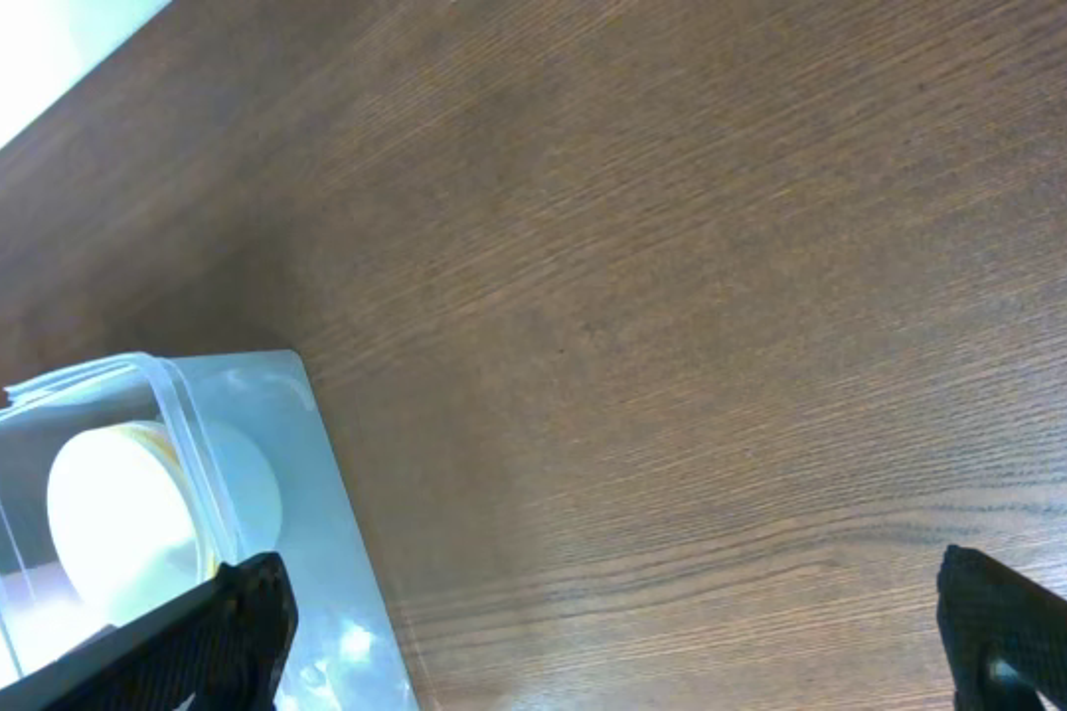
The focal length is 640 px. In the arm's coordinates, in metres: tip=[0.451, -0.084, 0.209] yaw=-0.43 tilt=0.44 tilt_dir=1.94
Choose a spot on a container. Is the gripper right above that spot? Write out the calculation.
Container: at (226, 403)
Where the gripper would land: (751, 373)
Error right in the image ≈ -0.256 m
Error up in the image ≈ -0.023 m
Image right, in the arm's axes = (cos(yaw), sin(yaw)) = (cos(-0.43), sin(-0.43)) = (0.909, -0.417)
Image up, in the arm's axes = (-sin(yaw), cos(yaw)) = (0.417, 0.909)
Move = error right × image right + error up × image up = -0.256 × (0.909, -0.417) + (-0.023) × (0.417, 0.909) = (-0.242, 0.086) m
Target = tip + move = (0.451, -0.084) + (-0.242, 0.086) = (0.209, 0.002) m
Length of the move = √((-0.242)² + 0.086²) = 0.257 m
Lined up (within 0.02 m)? 0.257 ≥ 0.02, so no
